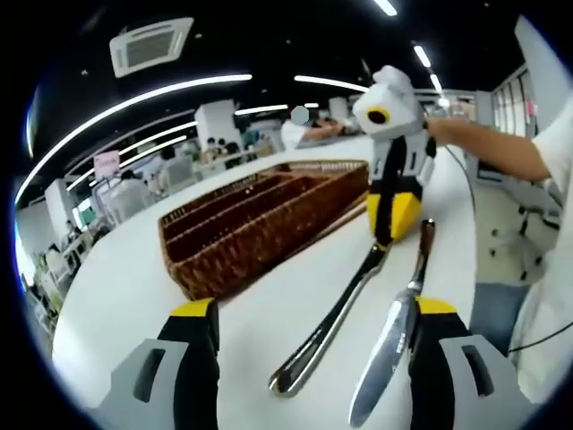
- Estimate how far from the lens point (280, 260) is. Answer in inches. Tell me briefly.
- From where the picture was taken, point (280, 260) is about 8.0 in away.
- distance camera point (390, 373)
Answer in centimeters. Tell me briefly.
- The distance from the camera to point (390, 373) is 7.6 cm.
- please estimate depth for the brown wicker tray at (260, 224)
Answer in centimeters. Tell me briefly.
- The distance from the camera to the brown wicker tray at (260, 224) is 18.3 cm.
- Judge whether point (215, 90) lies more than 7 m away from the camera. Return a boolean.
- False
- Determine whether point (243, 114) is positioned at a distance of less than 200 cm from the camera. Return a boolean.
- False
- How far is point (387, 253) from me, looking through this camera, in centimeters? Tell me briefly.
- From the viewpoint of this photo, point (387, 253) is 17.6 cm away.
